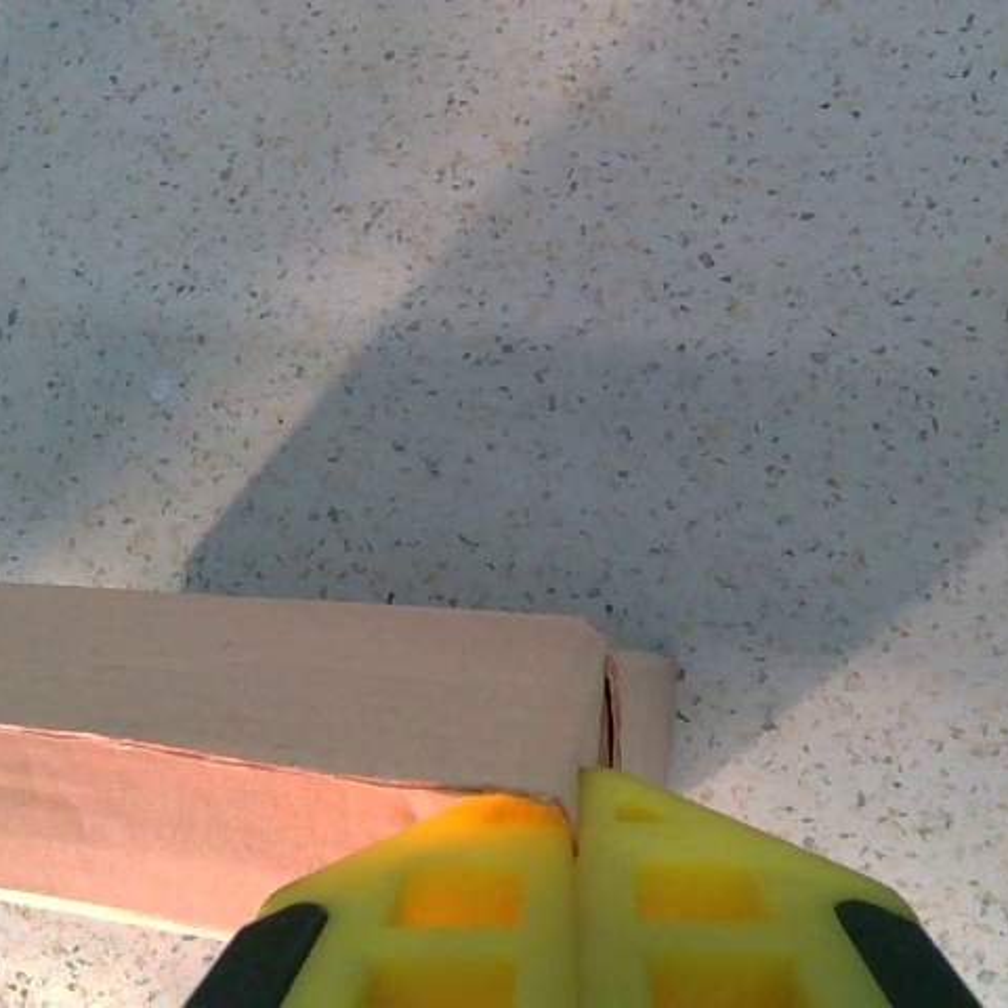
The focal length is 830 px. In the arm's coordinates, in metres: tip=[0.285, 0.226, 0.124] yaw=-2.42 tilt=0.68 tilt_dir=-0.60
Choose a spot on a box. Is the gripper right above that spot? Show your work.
Box: at (227, 696)
Spot straight below the gripper: (666, 743)
Gap right in the image ~ -0.045 m
Gap up in the image ~ 0.013 m
Image right, in the arm's axes = (cos(yaw), sin(yaw)) = (cos(-2.42), sin(-2.42)) = (-0.751, -0.661)
Image up, in the arm's axes = (-sin(yaw), cos(yaw)) = (0.661, -0.751)
Move = gap right * image right + gap up * image up = -0.045 * (-0.751, -0.661) + 0.013 * (0.661, -0.751) = (0.042, 0.020) m
New position = tip + move = (0.285, 0.226) + (0.042, 0.020) = (0.327, 0.246) m
Distance to move = sqrt(0.042**2 + 0.020**2) = 0.047 m
Lined up (within 0.02 m)? 0.047 >= 0.02, so no
